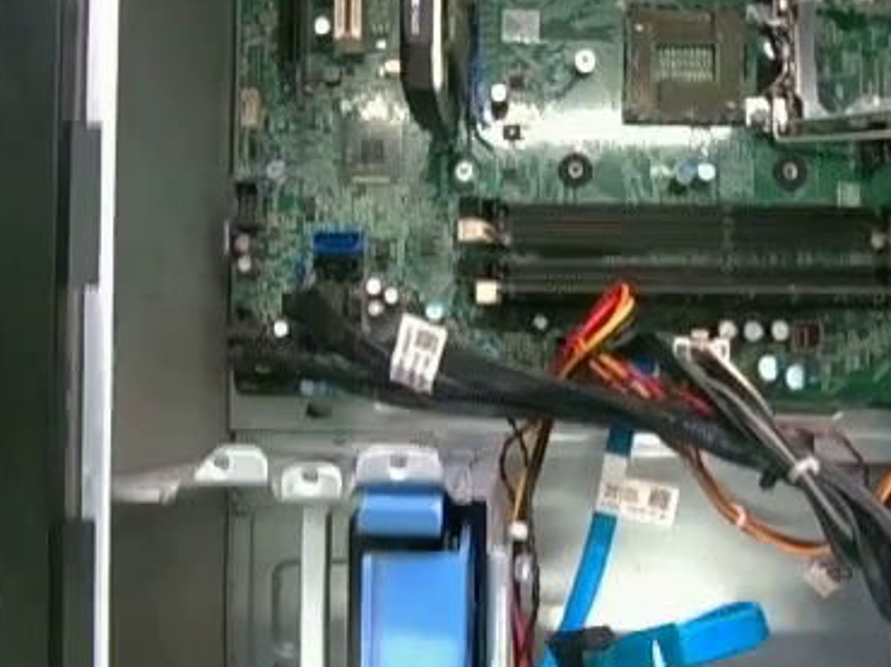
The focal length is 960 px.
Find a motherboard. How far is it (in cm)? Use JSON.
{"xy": [518, 58], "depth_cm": 33.8}
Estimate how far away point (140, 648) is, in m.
0.26
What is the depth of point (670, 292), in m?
0.32
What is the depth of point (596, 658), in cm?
24.9
